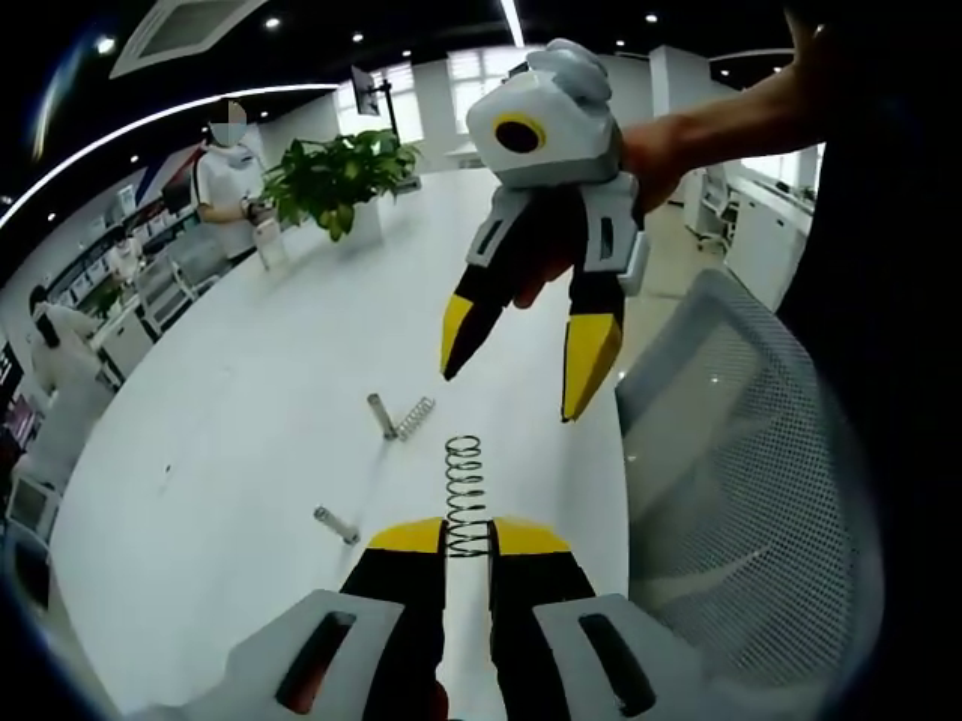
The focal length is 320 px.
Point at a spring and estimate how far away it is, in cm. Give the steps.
Pixel: (418, 413)
Edge pixels: (398, 435), (431, 400)
Span in the image = sqrt((431 - 398)^2 + (435 - 400)^2) = 48 px
Actual span ≈ 5.0 cm
Distance from the camera = focal length * actual span / span in the image = 320 * 5.0 / 48 = 33.3 cm
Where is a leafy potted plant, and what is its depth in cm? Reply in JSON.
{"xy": [322, 181], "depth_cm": 52.8}
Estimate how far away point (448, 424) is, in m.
0.32
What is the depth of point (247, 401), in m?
0.38
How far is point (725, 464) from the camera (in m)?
0.19
